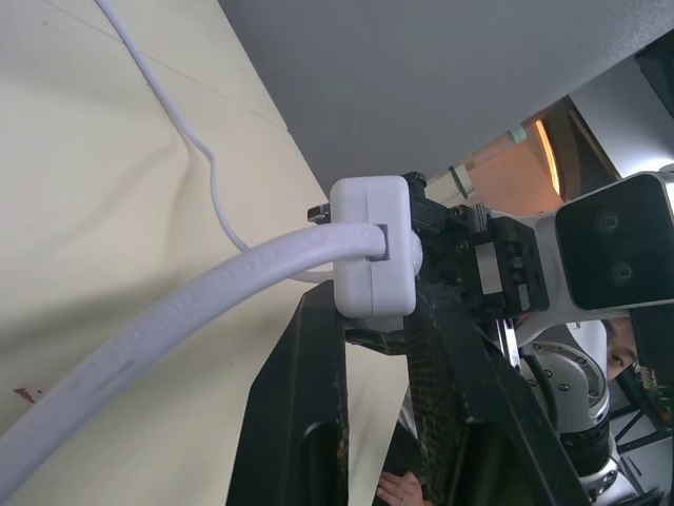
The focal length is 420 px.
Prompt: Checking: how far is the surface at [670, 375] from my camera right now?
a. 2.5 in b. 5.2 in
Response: b

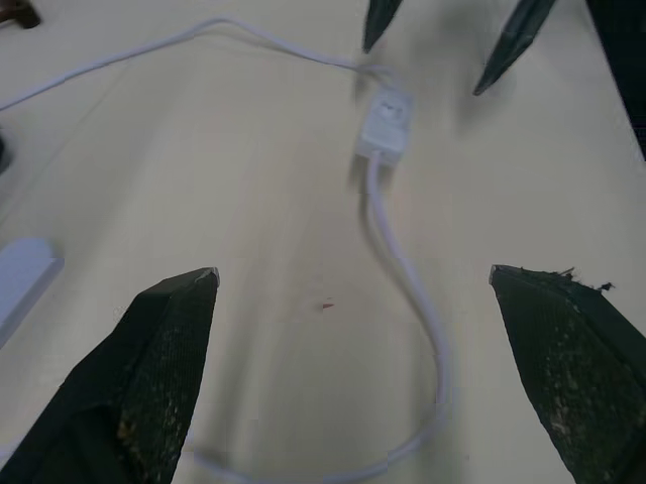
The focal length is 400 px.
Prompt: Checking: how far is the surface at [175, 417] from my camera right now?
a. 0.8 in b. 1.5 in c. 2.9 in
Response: c

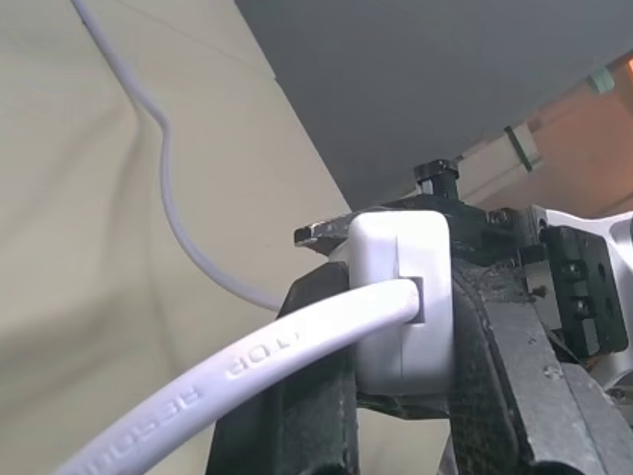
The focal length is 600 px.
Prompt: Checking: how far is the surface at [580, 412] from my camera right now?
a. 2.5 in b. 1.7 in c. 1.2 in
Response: a

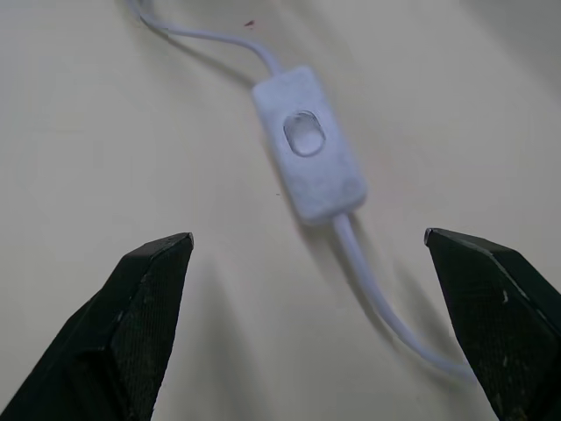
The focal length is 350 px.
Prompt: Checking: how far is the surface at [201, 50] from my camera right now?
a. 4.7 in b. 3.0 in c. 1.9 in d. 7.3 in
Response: d

